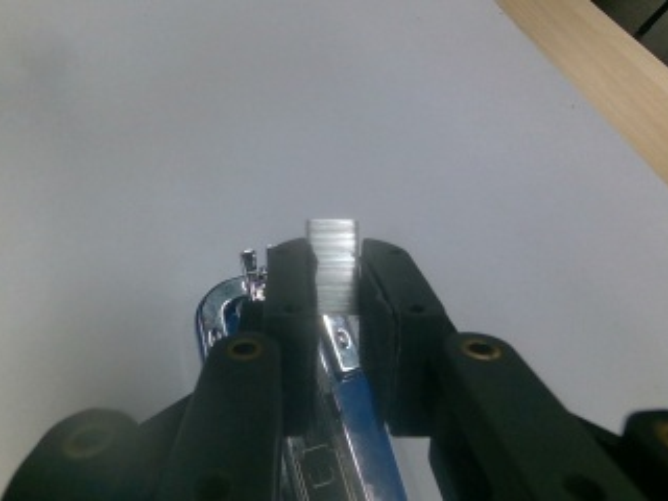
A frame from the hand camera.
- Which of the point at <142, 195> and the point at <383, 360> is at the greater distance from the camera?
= point at <142, 195>
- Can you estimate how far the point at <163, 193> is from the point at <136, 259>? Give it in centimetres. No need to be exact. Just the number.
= 4
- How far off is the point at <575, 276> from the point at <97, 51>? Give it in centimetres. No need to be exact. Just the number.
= 29
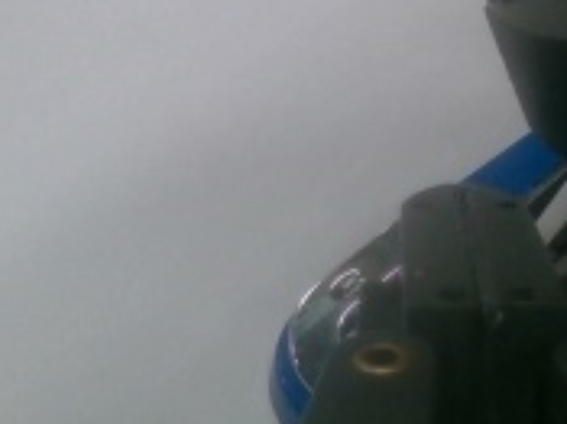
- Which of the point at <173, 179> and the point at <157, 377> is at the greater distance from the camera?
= point at <173, 179>
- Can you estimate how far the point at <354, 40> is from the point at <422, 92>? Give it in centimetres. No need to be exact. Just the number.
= 3
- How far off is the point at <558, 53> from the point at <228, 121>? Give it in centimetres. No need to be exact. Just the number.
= 12
